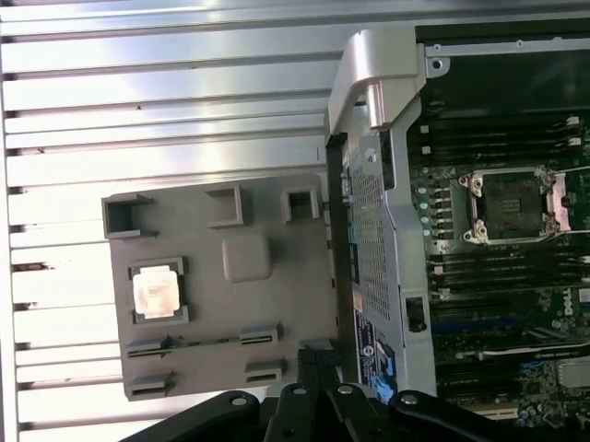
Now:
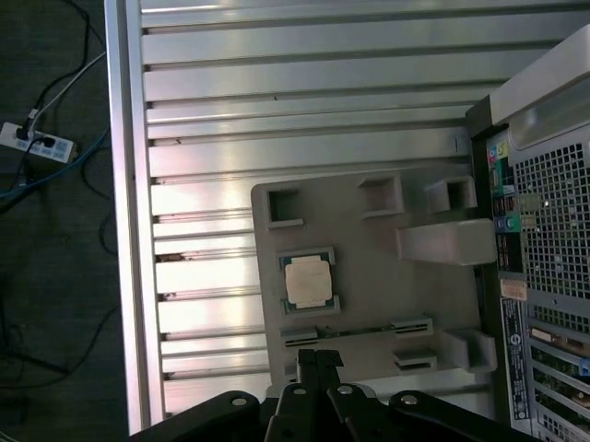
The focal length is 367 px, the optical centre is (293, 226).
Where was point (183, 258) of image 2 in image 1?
[45, 267]
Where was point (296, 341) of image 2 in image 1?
[140, 351]
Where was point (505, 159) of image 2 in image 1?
[348, 169]
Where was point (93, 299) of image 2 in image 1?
hidden
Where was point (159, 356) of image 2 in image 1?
[14, 367]
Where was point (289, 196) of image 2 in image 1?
[141, 206]
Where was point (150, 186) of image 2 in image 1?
[8, 196]
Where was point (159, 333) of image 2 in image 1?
[15, 343]
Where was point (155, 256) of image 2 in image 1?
[12, 266]
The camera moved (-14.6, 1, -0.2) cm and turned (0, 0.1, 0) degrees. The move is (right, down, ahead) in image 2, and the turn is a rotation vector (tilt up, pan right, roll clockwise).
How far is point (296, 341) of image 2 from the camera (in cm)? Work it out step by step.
Match in image 1: (140, 351)
Lens distortion: small
With the camera's turn undone = (140, 351) rotated by (0, -0.1, 0) degrees = (139, 351)
Shift in x = 139 - 296 = -157 px
Pixels from centre = 139 - 293 = -154 px
Depth = (focal length * move right - pixels from centre * move ahead) / shift = (367 * (-14.6) - (-154) * (-0.2)) / (-157) = (-5358.2 - 30.8) / (-157) = -5389 / (-157) = 34.3 cm
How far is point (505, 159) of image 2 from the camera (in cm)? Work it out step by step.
Match in image 1: (348, 169)
Lens distortion: small
With the camera's turn undone = (348, 169) rotated by (0, -0.1, 0) degrees = (347, 169)
Shift in x = 347 - 505 = -158 px
Pixels from centre = 347 - 293 = 54 px
Depth = (focal length * move right - pixels from centre * move ahead) / shift = (367 * (-14.6) - 54 * (-0.2)) / (-158) = (-5358.2 - (-10.8)) / (-158) = -5347.4 / (-158) = 33.8 cm
